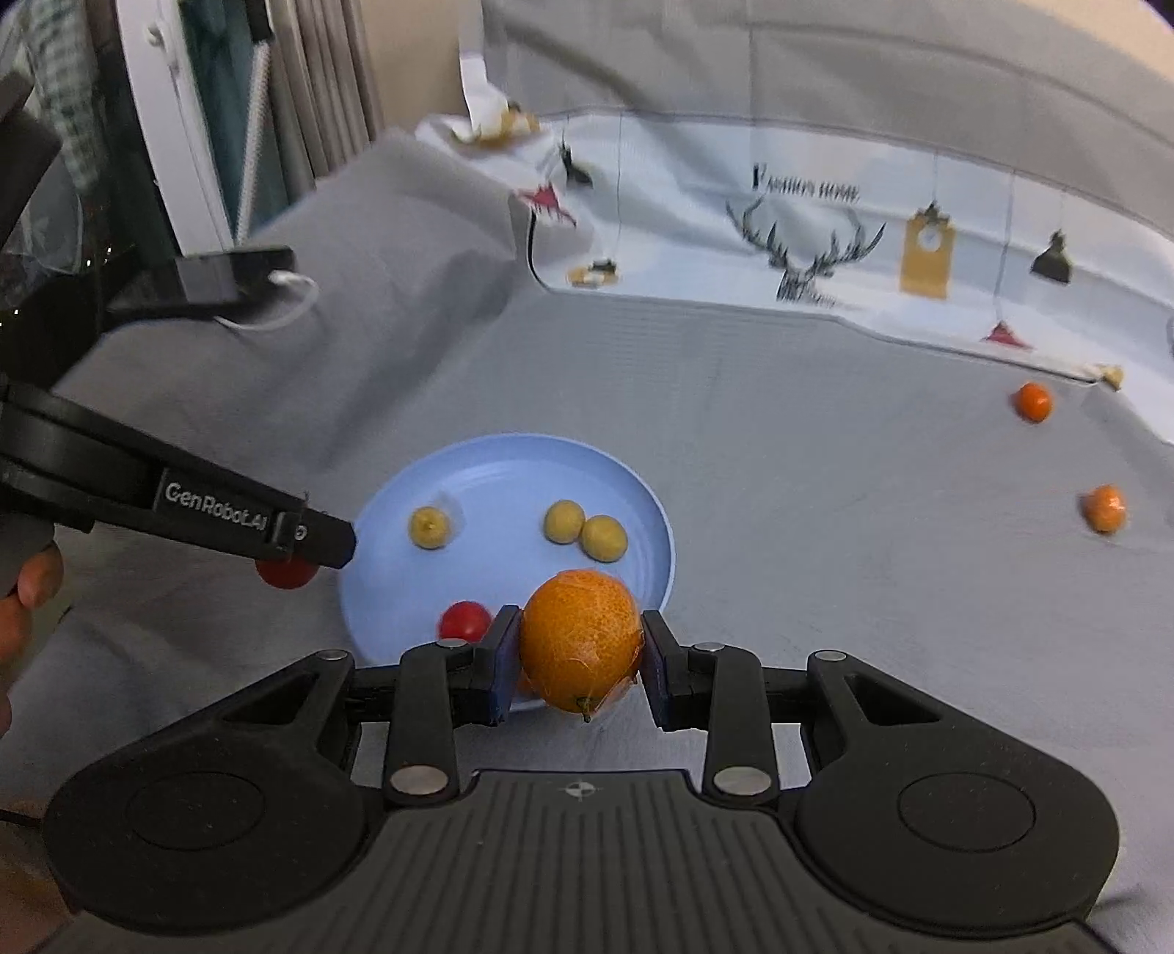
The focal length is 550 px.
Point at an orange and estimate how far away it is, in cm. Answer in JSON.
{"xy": [580, 647], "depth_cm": 12.1}
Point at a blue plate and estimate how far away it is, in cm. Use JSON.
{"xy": [495, 485], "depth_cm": 37.5}
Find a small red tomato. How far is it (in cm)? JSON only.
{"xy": [467, 621], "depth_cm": 28.5}
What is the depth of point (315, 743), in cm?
6.2
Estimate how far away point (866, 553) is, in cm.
32.7
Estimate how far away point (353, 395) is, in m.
0.378
